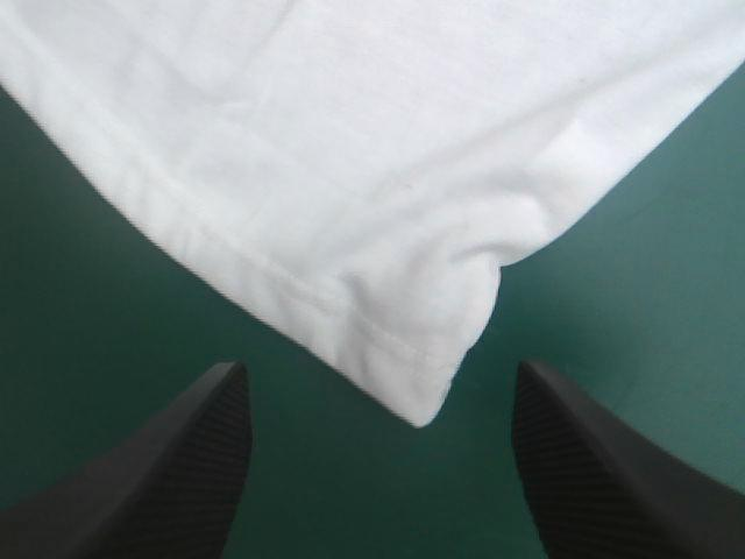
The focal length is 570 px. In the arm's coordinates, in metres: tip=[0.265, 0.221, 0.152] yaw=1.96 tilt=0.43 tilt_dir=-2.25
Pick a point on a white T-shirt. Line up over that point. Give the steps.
White T-shirt: pixel (345, 162)
Going straight down, the gripper lands at: (416, 356)
Gap right in the picture ≈ -0.023 m
Gap up in the picture ≈ 0.061 m
Picture right, in the arm's axes = (cos(yaw), sin(yaw)) = (cos(1.96), sin(1.96)) = (-0.379, 0.925)
Picture up, in the arm's axes = (-sin(yaw), cos(yaw)) = (-0.925, -0.379)
Move = gap right × picture right + gap up × picture up = -0.023 × (-0.379, 0.925) + 0.061 × (-0.925, -0.379) = (-0.048, -0.044) m
New position = tip + move = (0.265, 0.221) + (-0.048, -0.044) = (0.217, 0.177) m
Distance to move = √((-0.048)² + (-0.044)²) = 0.065 m
Lined up already (within 0.02 m)? 0.065 ≥ 0.02, so no
